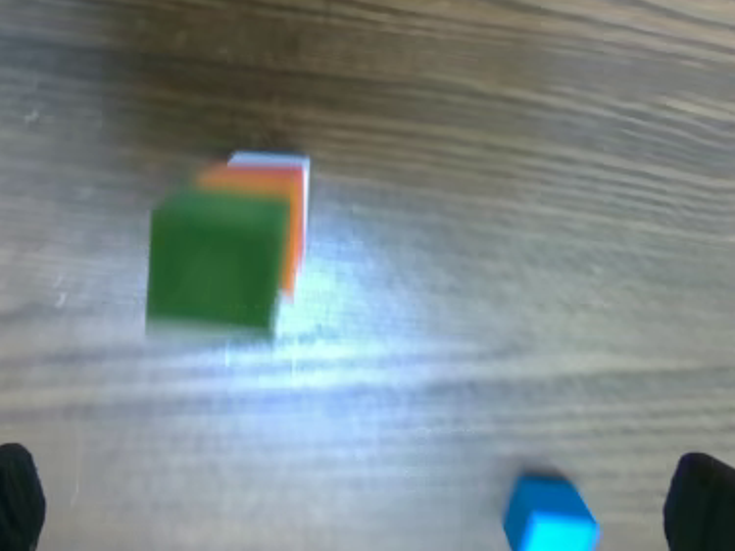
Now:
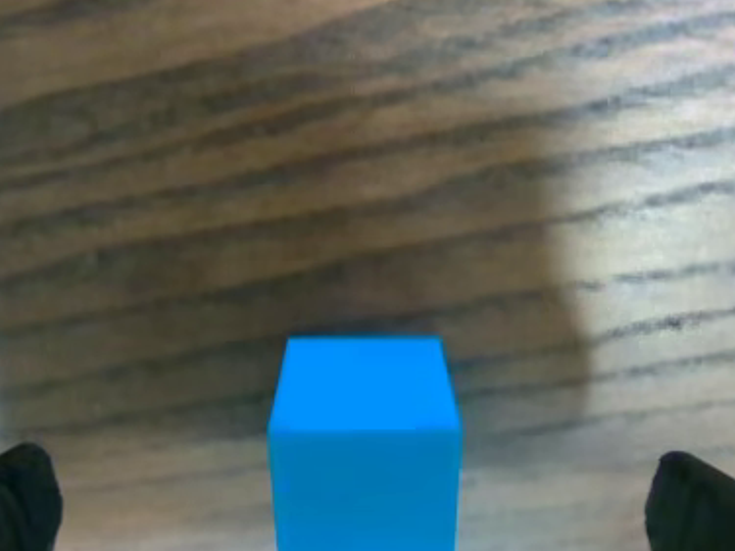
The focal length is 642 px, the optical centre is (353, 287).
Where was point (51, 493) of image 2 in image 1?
on the gripper
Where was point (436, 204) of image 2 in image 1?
[586, 437]
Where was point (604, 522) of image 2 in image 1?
out of view
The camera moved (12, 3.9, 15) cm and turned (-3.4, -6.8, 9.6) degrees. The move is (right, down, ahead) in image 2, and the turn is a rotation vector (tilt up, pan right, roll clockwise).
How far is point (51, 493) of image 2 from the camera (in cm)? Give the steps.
In image 1: it moves with the camera, so can't triangulate
Depth ≈ 9.5 cm
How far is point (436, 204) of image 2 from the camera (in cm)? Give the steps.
In image 1: (586, 437)
Lens distortion: small
Without the rotation = (586, 437) rotated by (3.4, 6.8, -9.6) degrees = (693, 355)
Parallax in x = 693 − 436 = 257 px
Pixels from centre = 693 − 353 = 340 px
Depth = (focal length × move right − pixels from centre × move ahead) / parallax = (642 × 12 − 340 × 15) / 257 = (7704 − 5100) / 257 = 2604 / 257 = 10.1 cm
